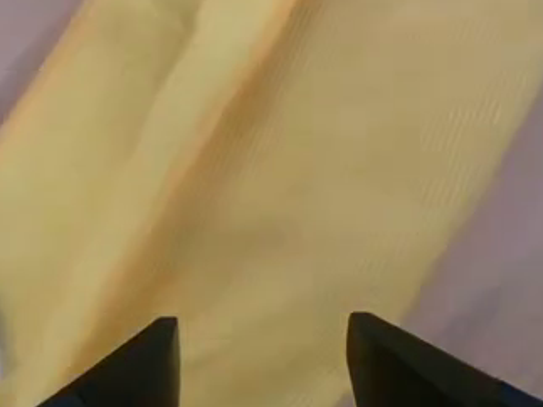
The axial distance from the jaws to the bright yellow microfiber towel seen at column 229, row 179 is 88 mm.
